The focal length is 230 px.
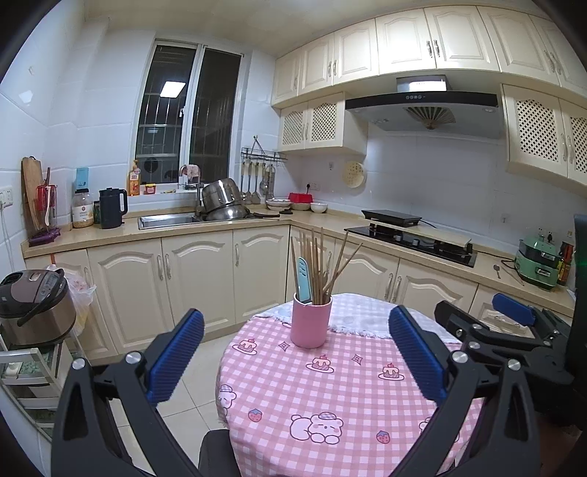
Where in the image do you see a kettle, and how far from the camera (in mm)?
(112,207), 964 mm

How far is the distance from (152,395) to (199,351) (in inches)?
57.15

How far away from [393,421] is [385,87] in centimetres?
163.4

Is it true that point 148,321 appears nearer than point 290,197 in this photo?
Yes

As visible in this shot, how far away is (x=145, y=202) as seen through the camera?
54.28 inches

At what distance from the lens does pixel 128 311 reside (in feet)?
3.123

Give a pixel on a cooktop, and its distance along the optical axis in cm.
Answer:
[411,238], 107.5 cm

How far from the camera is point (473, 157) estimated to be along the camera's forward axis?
102.9 cm

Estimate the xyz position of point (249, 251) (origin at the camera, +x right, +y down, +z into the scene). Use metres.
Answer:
(-0.290, 0.034, 1.404)

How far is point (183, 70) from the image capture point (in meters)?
1.271

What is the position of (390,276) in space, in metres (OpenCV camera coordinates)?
(0.463, 0.149, 1.035)

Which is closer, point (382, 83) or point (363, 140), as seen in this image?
point (382, 83)

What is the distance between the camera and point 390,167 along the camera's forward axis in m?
1.511

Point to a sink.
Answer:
[169, 220]

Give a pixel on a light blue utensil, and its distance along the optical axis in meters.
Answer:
(303, 281), 0.487 meters

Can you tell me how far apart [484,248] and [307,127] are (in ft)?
5.208

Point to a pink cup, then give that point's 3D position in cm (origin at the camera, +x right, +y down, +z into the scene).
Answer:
(311, 323), at (3.1, 15.6, 43.6)

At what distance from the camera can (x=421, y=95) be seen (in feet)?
2.624

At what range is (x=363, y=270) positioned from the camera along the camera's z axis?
45.43 inches

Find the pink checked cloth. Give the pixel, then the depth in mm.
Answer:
(330, 396), 323 mm

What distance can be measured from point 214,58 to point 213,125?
0.675 meters

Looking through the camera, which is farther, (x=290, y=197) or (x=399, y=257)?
(x=290, y=197)

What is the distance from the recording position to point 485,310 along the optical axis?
66.9cm
